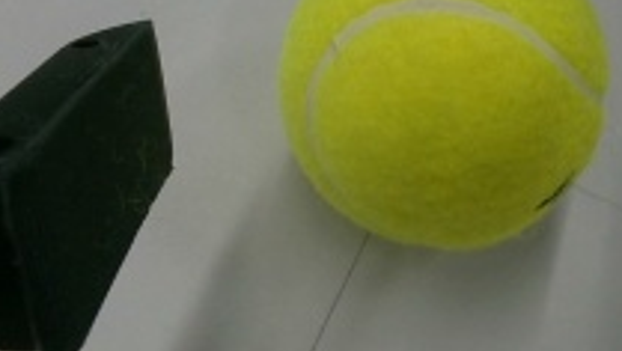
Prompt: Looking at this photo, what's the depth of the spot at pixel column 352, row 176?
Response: About 11.1 centimetres.

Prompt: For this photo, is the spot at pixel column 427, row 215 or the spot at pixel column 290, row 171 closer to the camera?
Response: The spot at pixel column 427, row 215.

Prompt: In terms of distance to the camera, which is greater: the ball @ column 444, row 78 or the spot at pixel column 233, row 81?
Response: The spot at pixel column 233, row 81.

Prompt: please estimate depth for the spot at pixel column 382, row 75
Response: About 10.2 centimetres.

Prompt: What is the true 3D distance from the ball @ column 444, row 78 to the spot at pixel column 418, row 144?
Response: About 1.1 centimetres.

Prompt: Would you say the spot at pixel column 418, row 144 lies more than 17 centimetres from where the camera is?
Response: No.

